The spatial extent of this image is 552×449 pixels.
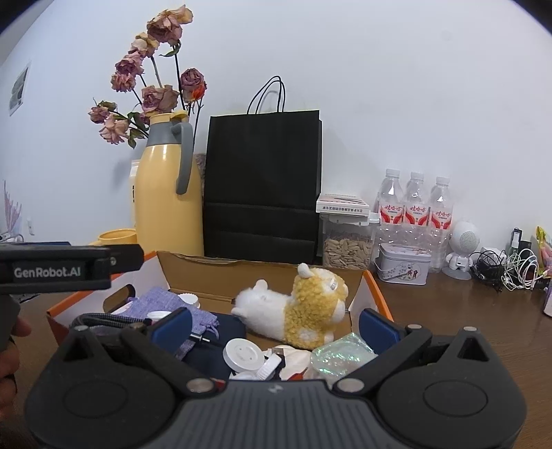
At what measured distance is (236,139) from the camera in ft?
1.684

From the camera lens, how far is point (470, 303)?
1.244 feet

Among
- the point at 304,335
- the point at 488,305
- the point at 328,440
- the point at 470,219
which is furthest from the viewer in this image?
the point at 470,219

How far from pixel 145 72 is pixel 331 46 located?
0.576 metres

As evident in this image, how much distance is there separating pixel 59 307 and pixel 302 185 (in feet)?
1.477

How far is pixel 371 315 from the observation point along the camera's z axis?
119mm

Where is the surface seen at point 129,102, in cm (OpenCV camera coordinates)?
(-49.3, -49.2, 65.4)

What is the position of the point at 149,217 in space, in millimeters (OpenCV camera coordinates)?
(-234, -58, 429)

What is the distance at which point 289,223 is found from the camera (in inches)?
20.48

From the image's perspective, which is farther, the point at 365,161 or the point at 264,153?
the point at 365,161

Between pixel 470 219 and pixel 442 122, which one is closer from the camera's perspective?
pixel 442 122

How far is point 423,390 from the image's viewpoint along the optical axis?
0.156 ft

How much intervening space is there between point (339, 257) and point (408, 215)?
0.629ft

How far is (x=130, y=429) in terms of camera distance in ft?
0.117

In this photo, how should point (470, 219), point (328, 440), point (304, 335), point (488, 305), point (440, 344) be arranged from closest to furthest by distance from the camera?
point (328, 440) < point (440, 344) < point (304, 335) < point (488, 305) < point (470, 219)

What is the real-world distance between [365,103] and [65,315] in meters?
0.682

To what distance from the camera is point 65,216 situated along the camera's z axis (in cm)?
87.2

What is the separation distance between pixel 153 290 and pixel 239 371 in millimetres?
140

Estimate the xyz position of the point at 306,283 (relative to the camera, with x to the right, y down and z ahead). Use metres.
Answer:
(0.028, 0.032, 0.238)

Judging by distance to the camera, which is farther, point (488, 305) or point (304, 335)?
point (488, 305)

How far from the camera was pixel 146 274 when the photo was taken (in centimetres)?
35.1

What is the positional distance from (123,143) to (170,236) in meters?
0.529

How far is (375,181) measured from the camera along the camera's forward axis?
563 mm
